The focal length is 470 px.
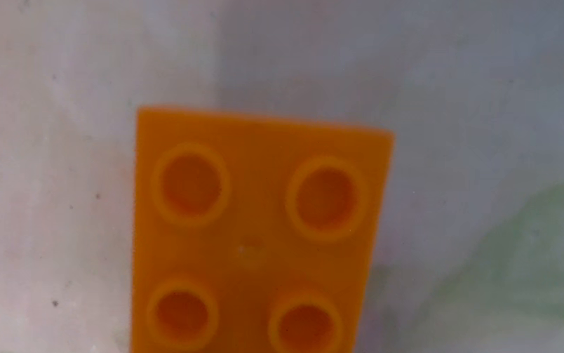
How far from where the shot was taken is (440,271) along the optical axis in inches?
4.24

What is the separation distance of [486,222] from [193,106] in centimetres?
6.4

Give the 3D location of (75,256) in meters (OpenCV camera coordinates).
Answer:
(-0.047, 0.017, 0.100)

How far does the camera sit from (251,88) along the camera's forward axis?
98 millimetres

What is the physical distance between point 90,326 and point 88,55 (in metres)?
0.056

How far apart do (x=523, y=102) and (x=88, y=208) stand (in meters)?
0.089

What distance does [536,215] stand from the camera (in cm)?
10.7

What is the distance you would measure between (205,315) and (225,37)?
0.053m

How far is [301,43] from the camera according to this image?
0.098 m

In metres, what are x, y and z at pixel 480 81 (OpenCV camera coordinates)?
(0.036, -0.016, 0.102)

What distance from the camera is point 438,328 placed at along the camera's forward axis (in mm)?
110

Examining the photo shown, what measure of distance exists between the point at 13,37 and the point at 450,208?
0.094 metres

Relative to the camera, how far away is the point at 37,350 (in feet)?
0.337

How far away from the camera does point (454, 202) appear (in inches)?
4.15

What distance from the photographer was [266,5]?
96 millimetres

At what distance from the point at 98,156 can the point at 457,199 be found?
2.95 inches

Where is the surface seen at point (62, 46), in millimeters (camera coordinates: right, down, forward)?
(-44, -24, 93)

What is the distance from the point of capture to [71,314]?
0.102 metres
